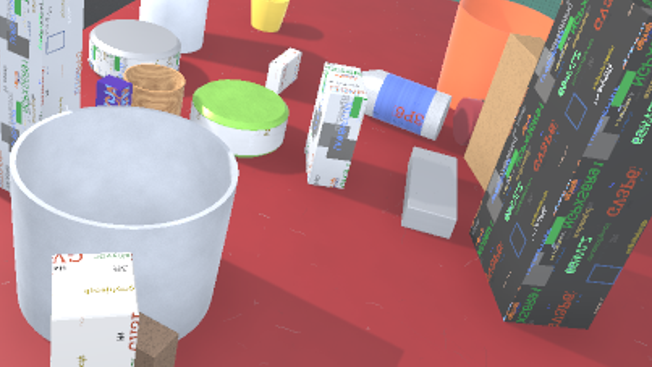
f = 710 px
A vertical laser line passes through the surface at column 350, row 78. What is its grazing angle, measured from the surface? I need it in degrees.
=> 90
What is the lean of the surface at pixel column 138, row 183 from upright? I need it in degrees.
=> 2
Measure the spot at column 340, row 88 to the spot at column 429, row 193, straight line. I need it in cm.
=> 11.7
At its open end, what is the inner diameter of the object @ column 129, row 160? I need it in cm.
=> 11.8
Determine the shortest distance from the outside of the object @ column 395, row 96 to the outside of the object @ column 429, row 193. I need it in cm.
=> 4.3
